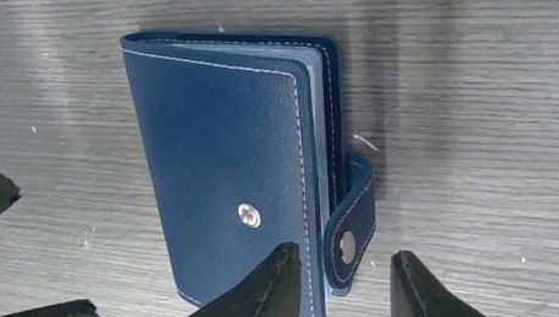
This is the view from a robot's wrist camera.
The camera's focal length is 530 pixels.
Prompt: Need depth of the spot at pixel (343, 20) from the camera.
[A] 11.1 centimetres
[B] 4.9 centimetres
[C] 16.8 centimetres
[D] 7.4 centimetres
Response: C

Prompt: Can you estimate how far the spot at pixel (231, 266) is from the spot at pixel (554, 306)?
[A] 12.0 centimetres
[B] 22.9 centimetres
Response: A

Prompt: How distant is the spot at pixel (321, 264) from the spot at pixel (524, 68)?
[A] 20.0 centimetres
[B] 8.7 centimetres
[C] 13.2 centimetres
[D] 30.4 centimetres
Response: B

